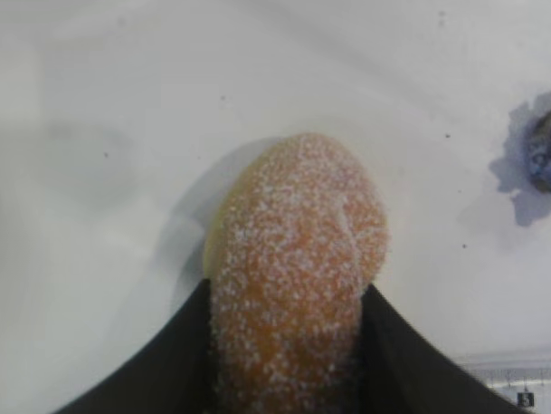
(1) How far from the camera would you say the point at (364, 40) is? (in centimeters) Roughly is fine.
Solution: 14
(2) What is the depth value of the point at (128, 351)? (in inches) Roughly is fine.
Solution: 6
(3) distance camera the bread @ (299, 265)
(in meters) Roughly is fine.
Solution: 0.10
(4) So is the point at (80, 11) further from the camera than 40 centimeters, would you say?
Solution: no
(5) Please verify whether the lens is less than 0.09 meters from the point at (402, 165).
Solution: no
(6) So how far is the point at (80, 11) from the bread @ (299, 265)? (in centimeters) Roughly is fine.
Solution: 12
